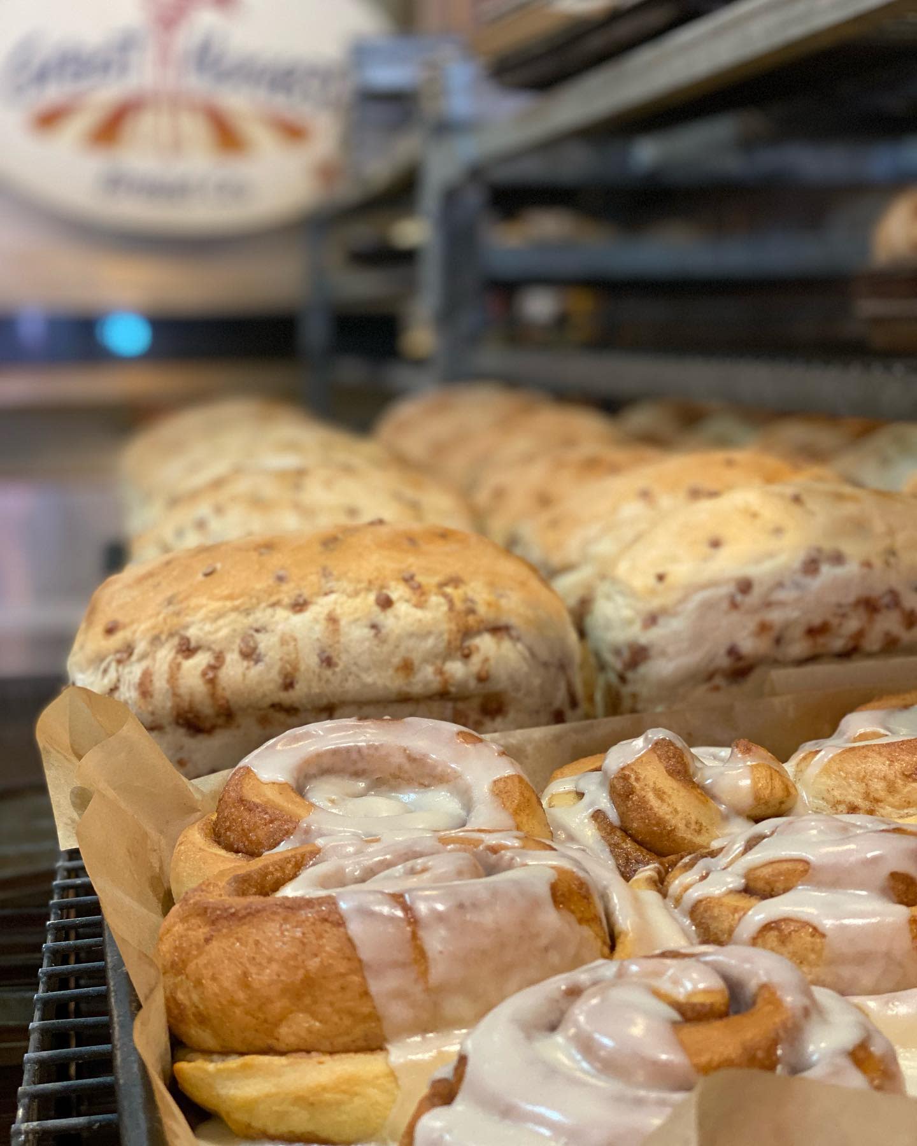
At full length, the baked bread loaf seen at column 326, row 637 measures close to 0.197 m.
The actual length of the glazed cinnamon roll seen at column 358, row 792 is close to 0.112 m.
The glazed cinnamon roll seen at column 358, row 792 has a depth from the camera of 0.693 m.
